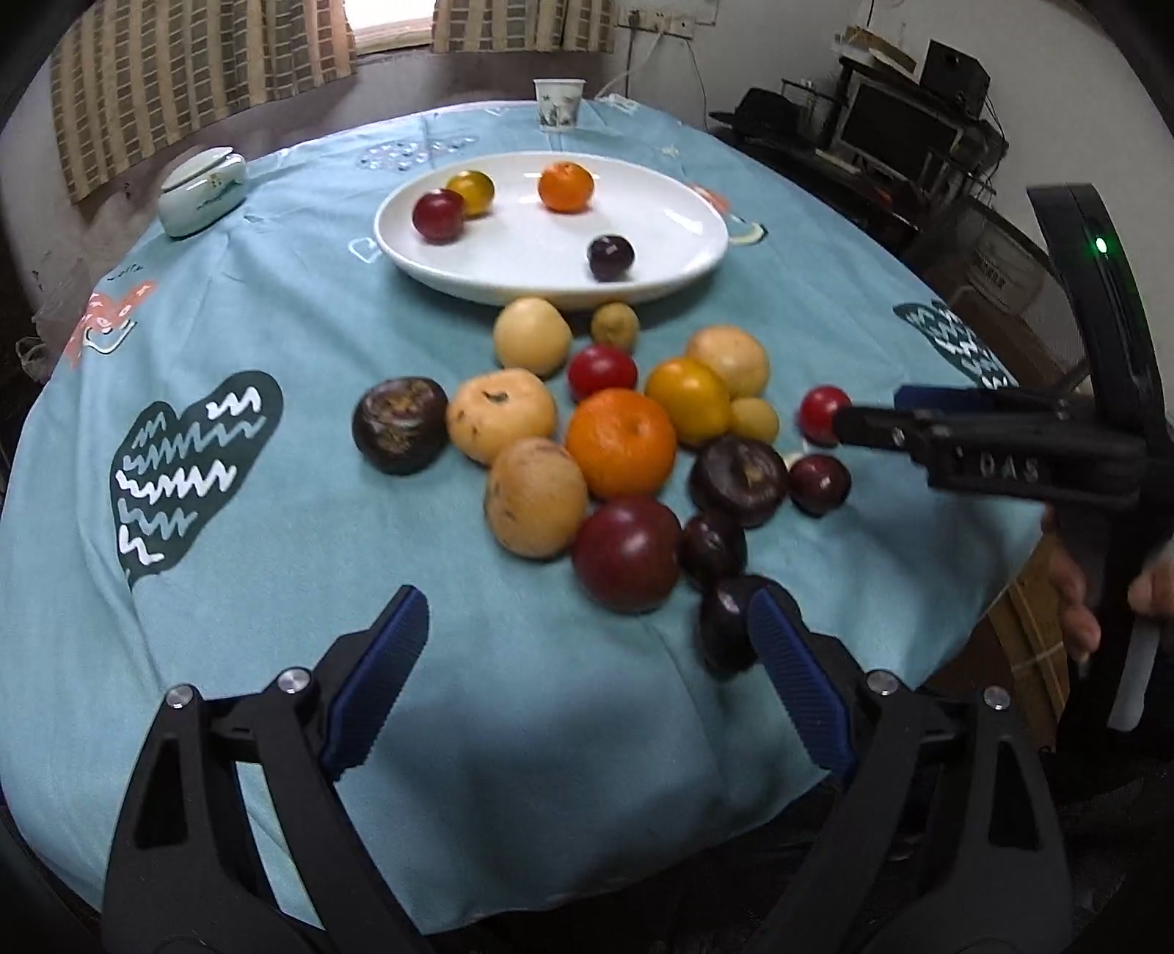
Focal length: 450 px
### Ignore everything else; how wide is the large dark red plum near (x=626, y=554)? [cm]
3.6

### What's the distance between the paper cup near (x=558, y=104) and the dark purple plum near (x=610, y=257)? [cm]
43.6

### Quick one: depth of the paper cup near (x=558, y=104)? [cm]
47.7

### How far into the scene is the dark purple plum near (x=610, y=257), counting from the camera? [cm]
25.7

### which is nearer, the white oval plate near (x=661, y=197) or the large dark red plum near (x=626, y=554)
large dark red plum

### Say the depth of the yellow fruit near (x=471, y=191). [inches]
11.4

